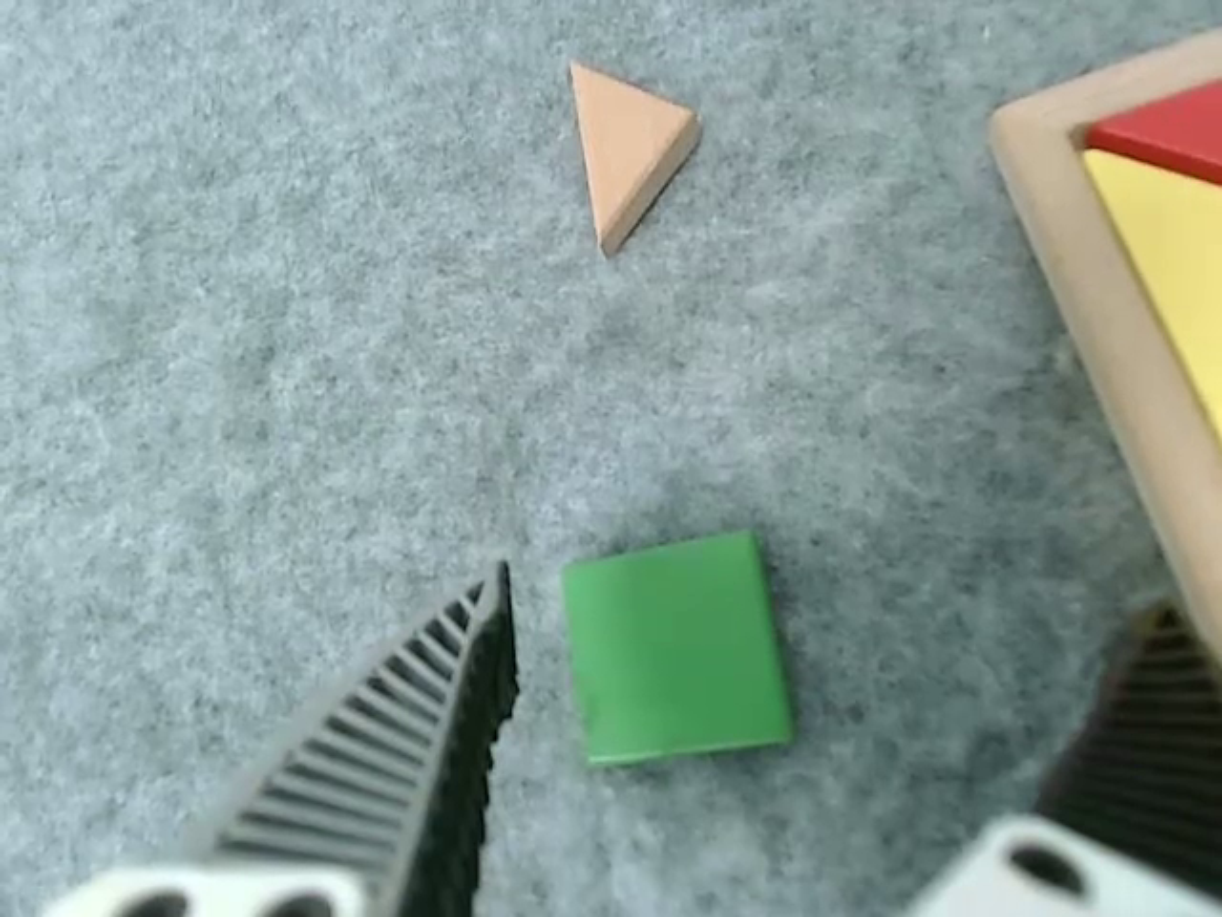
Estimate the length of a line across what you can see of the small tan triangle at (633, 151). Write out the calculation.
Physical span ≈ 2.3 cm
Endpoints: (585, 159), (696, 141)
Span in pixels = sqrt((696 - 585)^2 + (159 - 141)^2) = 112 px
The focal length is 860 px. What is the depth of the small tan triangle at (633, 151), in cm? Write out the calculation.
Depth = focal length * physical span / span in pixels = 860 * 2.3 / 112 = 17.7 cm
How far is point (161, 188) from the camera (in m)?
0.219
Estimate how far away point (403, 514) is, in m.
0.176
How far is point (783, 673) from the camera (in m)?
0.143
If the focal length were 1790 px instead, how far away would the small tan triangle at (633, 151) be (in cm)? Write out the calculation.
Depth = focal length * physical span / span in pixels = 1790 * 2.3 / 112 = 36.8 cm
